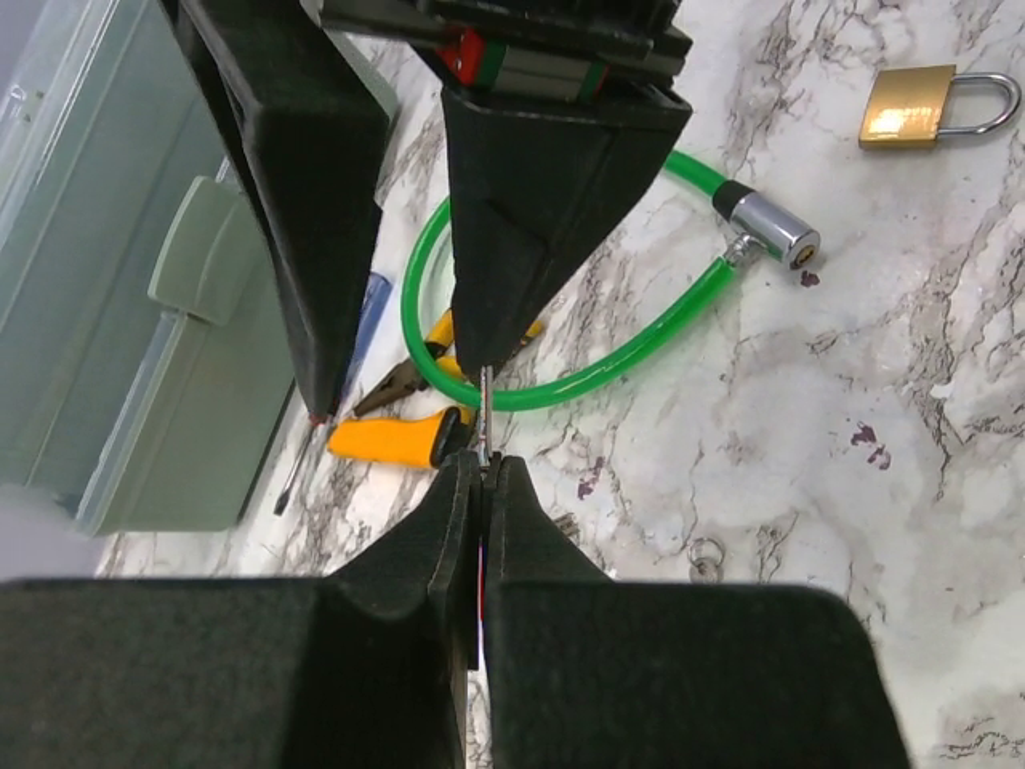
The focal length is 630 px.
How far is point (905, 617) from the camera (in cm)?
23.9
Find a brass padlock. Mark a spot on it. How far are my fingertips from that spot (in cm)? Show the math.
Where the fingertips would meet: at (489, 472), depth ≈ 14.9 cm
Brass padlock: at (908, 96), depth ≈ 28.1 cm
Ahead = object depth − fingertip depth = 28.1 − 14.9 = 13.2 cm
Right of the fingertips ≈ 18.3 cm
Down from the fingertips ≈ -15.2 cm
Straight-line distance = √(ahead² + right² + down²) = √(13.2² + 18.3² + (-15.2)²) = 27.2 cm
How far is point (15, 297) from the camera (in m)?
0.37
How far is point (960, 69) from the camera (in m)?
0.28
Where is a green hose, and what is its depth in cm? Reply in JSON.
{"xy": [567, 388], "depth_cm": 33.5}
